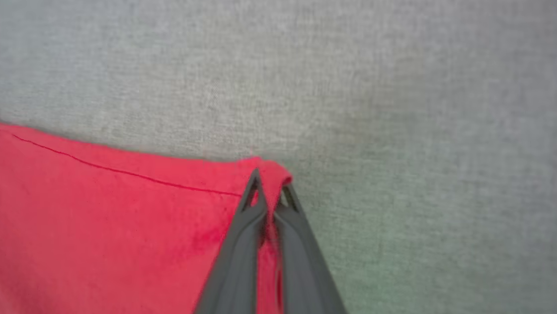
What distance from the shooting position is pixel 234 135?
0.125 metres

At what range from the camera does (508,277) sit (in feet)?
0.336

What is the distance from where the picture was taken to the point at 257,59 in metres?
0.127

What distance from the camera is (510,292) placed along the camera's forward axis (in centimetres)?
10.2

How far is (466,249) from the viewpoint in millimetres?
105

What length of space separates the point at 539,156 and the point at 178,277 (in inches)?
6.84

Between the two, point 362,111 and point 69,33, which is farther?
point 69,33

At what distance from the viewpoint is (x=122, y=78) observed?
140 mm

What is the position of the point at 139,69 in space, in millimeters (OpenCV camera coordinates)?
(-81, -51, 138)

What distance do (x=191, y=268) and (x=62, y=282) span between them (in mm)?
88

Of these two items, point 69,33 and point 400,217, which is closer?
point 400,217

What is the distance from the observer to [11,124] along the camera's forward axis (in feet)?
0.500

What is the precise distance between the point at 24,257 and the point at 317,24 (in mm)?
225

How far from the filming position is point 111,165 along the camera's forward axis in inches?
5.21

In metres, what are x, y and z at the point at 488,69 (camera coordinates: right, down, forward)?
(0.093, -0.039, 0.110)

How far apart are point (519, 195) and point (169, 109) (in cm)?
17.0

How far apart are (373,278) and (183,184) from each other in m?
0.101

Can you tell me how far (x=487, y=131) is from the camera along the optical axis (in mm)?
108

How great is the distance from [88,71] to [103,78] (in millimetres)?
14

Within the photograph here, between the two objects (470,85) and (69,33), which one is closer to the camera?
(470,85)

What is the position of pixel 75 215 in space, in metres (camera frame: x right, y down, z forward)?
(-0.119, 0.034, 0.134)
